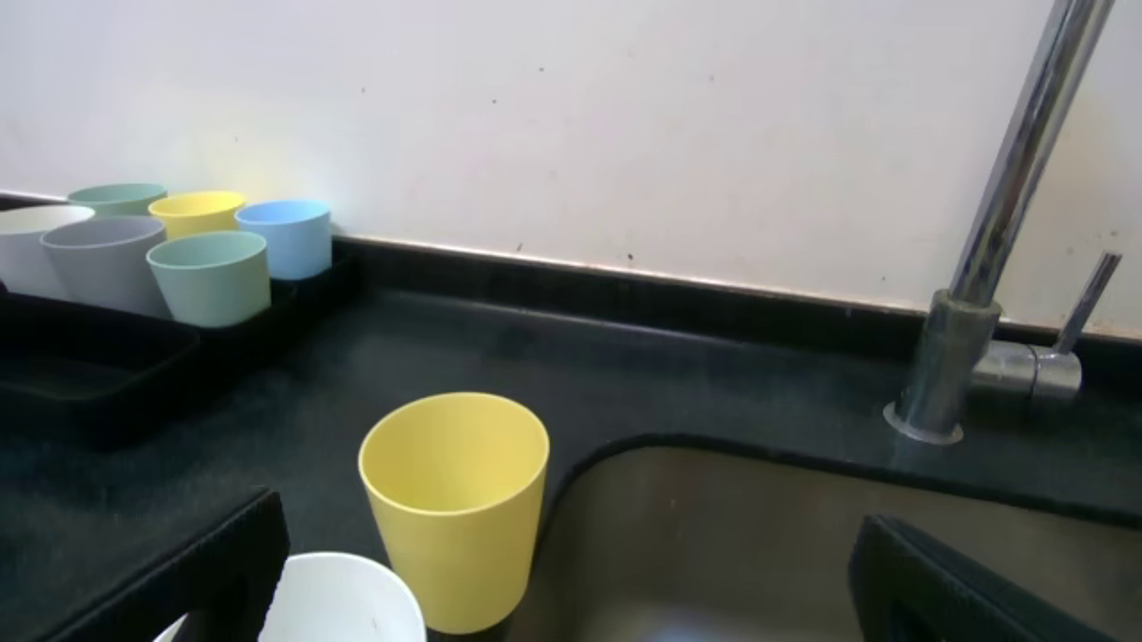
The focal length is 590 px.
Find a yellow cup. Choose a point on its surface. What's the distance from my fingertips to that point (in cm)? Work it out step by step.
Where the fingertips would meet: pixel (570, 533), depth ≈ 9.7 cm
Yellow cup: pixel (454, 453), depth ≈ 27.1 cm
Forward = object depth - fingertip depth = 27.1 - 9.7 = 17.4 cm
Right of the fingertips ≈ -5.3 cm
Down from the fingertips ≈ 2.4 cm
Distance = sqrt(forward^2 + right^2 + down^2) = sqrt(17.4^2 + (-5.3)^2 + 2.4^2) = 18.3 cm
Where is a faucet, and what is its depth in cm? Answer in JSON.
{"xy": [960, 359], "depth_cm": 34.9}
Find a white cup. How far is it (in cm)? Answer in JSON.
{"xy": [343, 598], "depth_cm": 23.3}
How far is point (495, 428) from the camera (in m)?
0.269
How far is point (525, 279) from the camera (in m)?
0.517
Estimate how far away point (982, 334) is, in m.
0.342
